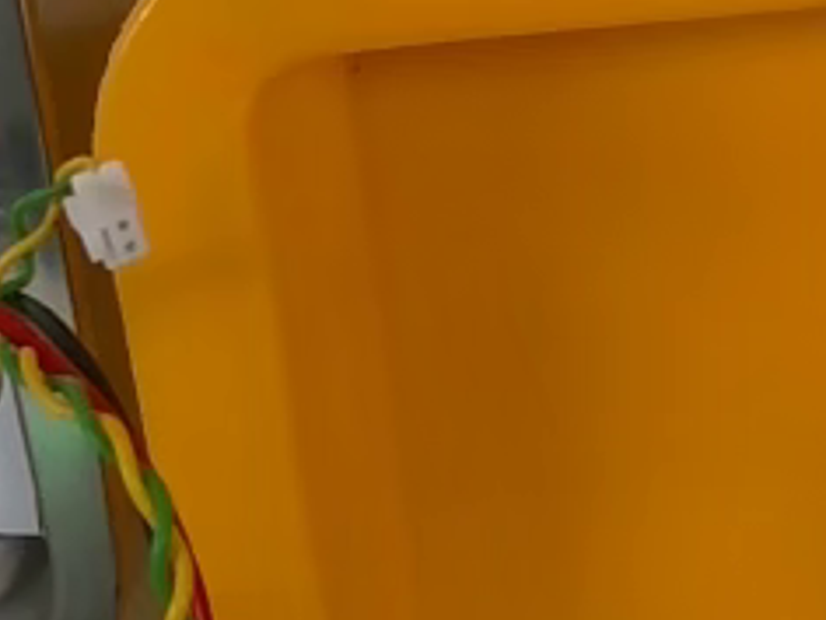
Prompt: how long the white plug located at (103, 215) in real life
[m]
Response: roughly 0.011 metres

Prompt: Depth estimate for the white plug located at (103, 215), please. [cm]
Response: roughly 13.9 centimetres

